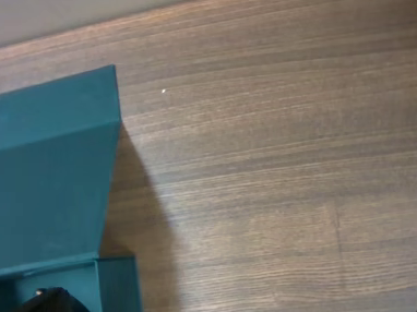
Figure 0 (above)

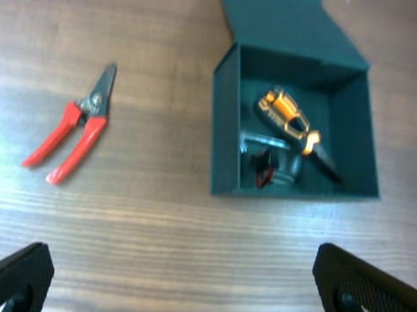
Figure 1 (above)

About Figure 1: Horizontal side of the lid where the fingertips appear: left
